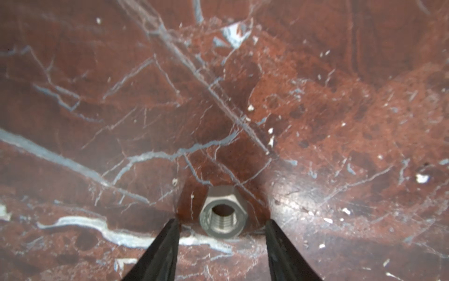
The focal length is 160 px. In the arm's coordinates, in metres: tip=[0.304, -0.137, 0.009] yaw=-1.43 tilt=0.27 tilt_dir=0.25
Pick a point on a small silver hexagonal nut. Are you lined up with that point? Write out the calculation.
Small silver hexagonal nut: at (223, 215)
Where the gripper would land: (222, 231)
Gap right in the image ≈ 0.001 m
Gap up in the image ≈ 0.009 m
Image right, in the arm's axes = (cos(yaw), sin(yaw)) = (cos(-1.43), sin(-1.43)) = (0.140, -0.990)
Image up, in the arm's axes = (-sin(yaw), cos(yaw)) = (0.990, 0.140)
Move = gap right * image right + gap up * image up = 0.001 * (0.140, -0.990) + 0.009 * (0.990, 0.140) = (0.009, 0.000) m
New position = tip + move = (0.304, -0.137) + (0.009, 0.000) = (0.313, -0.137) m
Distance to move = sqrt(0.009^2 + 0.000^2) = 0.009 m
Lined up (within 0.02 m)? 0.009 < 0.02, so yes
